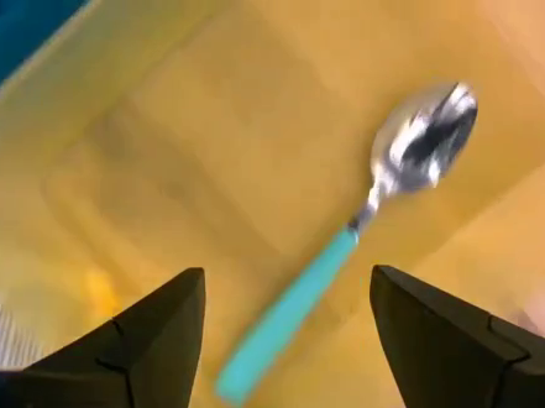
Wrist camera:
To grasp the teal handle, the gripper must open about 18 mm.
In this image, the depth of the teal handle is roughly 209 mm.
